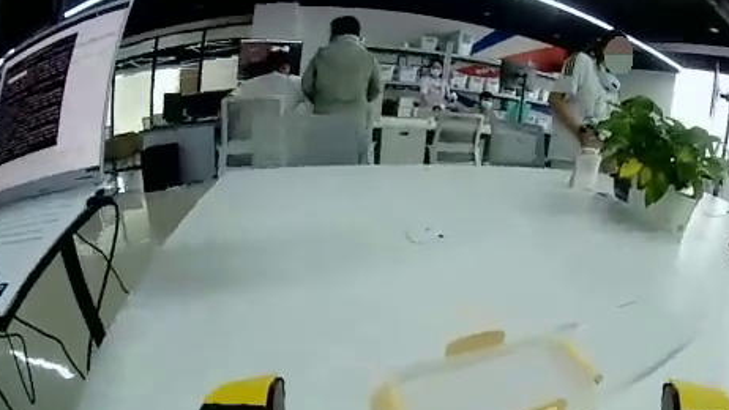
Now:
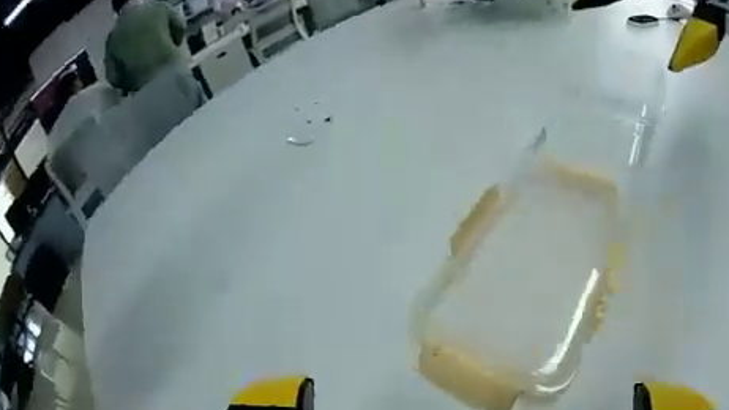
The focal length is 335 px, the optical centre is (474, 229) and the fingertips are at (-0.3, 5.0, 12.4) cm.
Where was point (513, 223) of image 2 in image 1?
[502, 365]
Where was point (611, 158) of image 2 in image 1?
[616, 364]
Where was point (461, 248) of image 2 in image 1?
[452, 356]
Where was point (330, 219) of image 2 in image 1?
[393, 295]
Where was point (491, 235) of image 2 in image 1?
[482, 363]
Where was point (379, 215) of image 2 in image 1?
[423, 312]
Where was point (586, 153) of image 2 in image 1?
[599, 352]
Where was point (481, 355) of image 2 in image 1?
out of view
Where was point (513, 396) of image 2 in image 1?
out of view
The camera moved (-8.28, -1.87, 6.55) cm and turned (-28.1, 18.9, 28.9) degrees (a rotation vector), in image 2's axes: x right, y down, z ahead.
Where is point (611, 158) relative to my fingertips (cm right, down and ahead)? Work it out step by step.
In image 1: (616, 364)
Lens distortion: too large to triangulate
Depth by eye ≈ 30.0 cm
Right of the camera ≈ 13.2 cm
Down from the camera ≈ -6.9 cm
From the fingertips = (right, down, depth) - fingertips = (13.2, -6.9, 30.0) - (-0.3, 5.0, 12.4) = (13.5, -11.9, 17.6) cm
Between the fingers? no
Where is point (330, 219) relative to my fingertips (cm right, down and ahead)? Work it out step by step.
In image 1: (393, 295)
Lens distortion: too large to triangulate
Depth by eye ≈ 28.3 cm
Right of the camera ≈ -13.1 cm
Down from the camera ≈ -0.9 cm
From the fingertips = (right, down, depth) - fingertips = (-13.1, -0.9, 28.3) - (-0.3, 5.0, 12.4) = (-12.8, -5.9, 15.9) cm
Between the fingers? no
